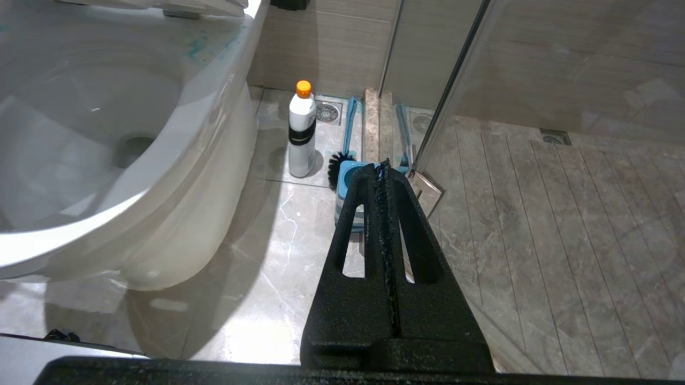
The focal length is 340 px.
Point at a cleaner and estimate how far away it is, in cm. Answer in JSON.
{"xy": [302, 131], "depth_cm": 79.5}
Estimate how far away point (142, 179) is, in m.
0.41
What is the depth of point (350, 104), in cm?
107.8
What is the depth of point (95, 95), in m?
0.64
